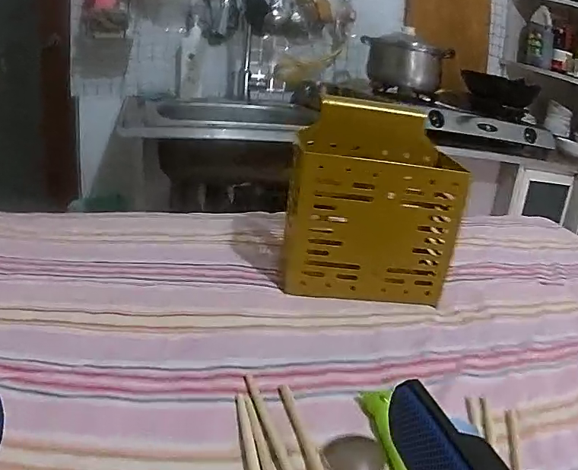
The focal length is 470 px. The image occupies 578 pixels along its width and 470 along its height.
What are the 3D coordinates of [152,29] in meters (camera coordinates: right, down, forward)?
(-0.431, -0.701, 1.430)

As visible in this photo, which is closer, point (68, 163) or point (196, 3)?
point (196, 3)

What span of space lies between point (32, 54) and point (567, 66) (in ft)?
6.961

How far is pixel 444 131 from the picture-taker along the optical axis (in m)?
1.325

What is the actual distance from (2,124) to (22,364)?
1.500m

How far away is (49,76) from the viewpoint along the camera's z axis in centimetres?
139.9

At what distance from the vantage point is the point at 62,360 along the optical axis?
0.919 feet

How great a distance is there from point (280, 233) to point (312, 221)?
0.126m

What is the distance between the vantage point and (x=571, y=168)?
1.463 metres

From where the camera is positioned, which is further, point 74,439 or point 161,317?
point 161,317

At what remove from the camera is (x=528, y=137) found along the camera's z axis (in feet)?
4.698

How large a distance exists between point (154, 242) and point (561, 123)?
6.658 feet

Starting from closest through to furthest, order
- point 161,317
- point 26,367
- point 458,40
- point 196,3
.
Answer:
1. point 26,367
2. point 161,317
3. point 196,3
4. point 458,40

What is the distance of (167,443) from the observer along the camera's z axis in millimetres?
237

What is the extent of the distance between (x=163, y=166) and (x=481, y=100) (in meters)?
1.133

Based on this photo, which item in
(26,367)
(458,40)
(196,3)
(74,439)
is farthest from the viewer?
(458,40)

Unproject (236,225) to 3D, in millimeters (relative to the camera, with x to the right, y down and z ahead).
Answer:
(-57, -11, 515)

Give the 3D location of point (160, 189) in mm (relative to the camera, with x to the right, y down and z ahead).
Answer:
(-338, -122, 1207)

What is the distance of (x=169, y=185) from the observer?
4.019 feet

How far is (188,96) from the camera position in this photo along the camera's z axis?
1505 mm

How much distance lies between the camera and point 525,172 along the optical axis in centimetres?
139.7

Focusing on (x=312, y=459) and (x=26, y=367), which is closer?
(x=312, y=459)

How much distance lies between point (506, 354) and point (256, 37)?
4.473ft
